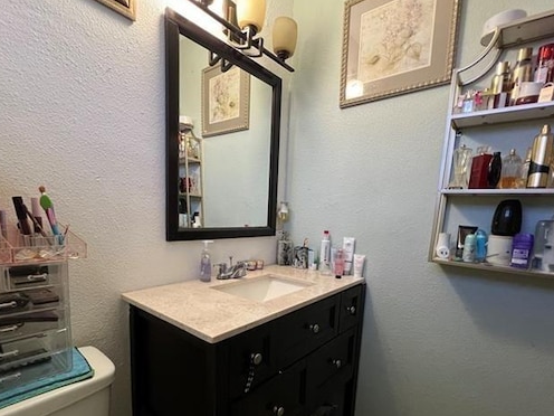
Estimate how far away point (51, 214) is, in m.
0.686
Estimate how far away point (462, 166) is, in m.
1.027
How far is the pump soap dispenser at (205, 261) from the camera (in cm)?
114.6
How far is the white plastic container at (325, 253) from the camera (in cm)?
141.4
